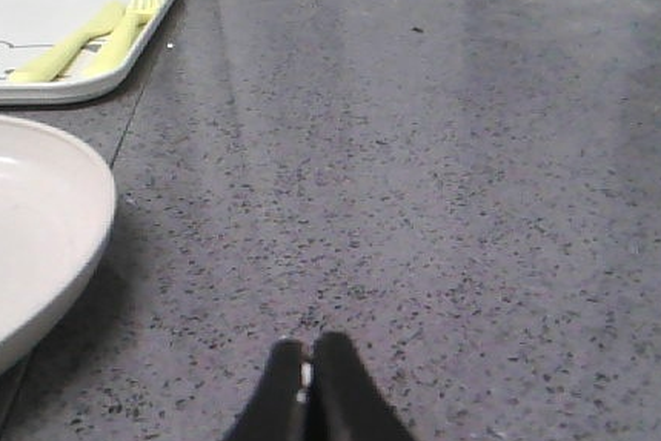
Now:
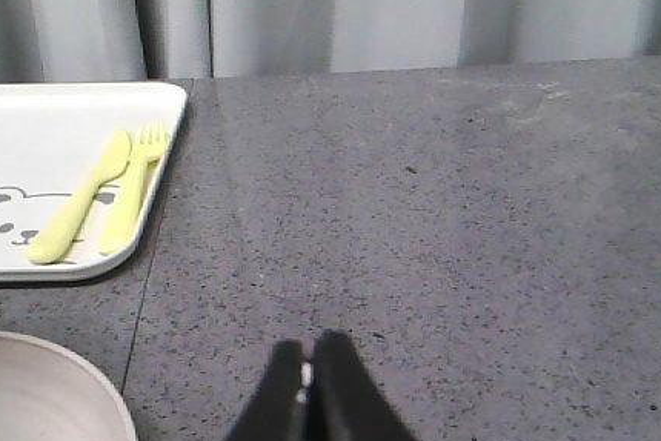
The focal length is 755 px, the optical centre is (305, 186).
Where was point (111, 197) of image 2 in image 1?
[100, 47]
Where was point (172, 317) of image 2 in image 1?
[162, 131]
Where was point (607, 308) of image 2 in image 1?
[628, 120]
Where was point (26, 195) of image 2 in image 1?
[12, 46]
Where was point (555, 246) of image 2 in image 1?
[571, 78]
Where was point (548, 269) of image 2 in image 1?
[563, 94]
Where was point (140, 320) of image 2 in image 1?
[127, 133]
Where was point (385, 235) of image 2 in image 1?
[389, 74]
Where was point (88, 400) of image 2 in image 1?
[66, 171]
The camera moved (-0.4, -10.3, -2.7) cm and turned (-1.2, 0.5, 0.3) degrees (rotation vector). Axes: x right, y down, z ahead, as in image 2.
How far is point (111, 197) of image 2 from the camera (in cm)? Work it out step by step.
In image 1: (100, 47)
Lens distortion: small
With the camera's turn undone = (100, 47) rotated by (1.2, -0.5, -0.3) degrees = (91, 31)
Shift in y = 31 - 197 = -166 px
Pixels from centre = 31 - 186 = -155 px
Depth = (focal length × move down - pixels from centre × move ahead) / shift = (755 × (-10.3) - (-155) × (-2.7)) / (-166) = (-7776.5 - 418.5) / (-166) = -8195 / (-166) = 49.4 cm
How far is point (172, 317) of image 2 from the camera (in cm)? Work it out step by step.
In image 1: (162, 131)
Lens distortion: small
With the camera's turn undone = (162, 131) rotated by (1.2, -0.5, -0.3) degrees = (155, 116)
Shift in y = 116 - 317 = -201 px
Pixels from centre = 116 - 186 = -70 px
Depth = (focal length × move down - pixels from centre × move ahead) / shift = (755 × (-10.3) - (-70) × (-2.7)) / (-201) = (-7776.5 - 189) / (-201) = -7965.5 / (-201) = 39.6 cm
